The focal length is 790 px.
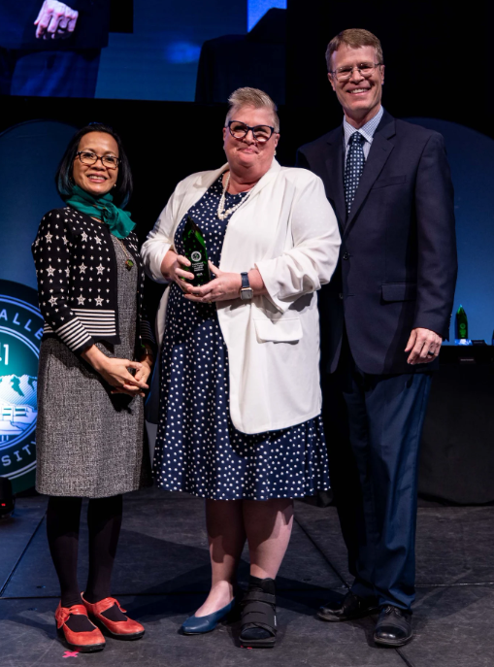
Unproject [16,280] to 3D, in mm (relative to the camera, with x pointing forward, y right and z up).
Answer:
(4459, -1294, 300)

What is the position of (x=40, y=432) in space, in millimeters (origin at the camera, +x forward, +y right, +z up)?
(2312, -603, -289)

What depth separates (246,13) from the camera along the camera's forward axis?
14.9 ft

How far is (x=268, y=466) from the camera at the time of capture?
2258 millimetres

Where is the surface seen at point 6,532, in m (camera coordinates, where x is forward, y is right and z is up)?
(3.61, -1.10, -0.91)

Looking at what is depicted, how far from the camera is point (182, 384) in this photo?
2.34m

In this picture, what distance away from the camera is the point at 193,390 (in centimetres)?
232

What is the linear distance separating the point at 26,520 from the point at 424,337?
94.8 inches

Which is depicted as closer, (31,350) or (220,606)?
(220,606)

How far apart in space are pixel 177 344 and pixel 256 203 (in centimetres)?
47

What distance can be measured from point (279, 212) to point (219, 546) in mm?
1028

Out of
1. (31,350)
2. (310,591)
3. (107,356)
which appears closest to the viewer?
(107,356)

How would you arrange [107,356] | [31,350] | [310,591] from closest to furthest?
[107,356] → [310,591] → [31,350]

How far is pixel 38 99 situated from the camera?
442 centimetres

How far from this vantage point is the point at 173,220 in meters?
2.46

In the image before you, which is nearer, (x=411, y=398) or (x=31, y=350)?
(x=411, y=398)

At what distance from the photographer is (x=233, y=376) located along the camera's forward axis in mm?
2245

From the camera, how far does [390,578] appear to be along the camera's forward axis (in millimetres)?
2347

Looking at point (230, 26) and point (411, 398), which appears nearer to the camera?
point (411, 398)

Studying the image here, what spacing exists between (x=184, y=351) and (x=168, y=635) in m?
0.85

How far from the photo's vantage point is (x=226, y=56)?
4.57 metres

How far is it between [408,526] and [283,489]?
0.40 meters

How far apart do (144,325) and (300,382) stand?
0.53 m
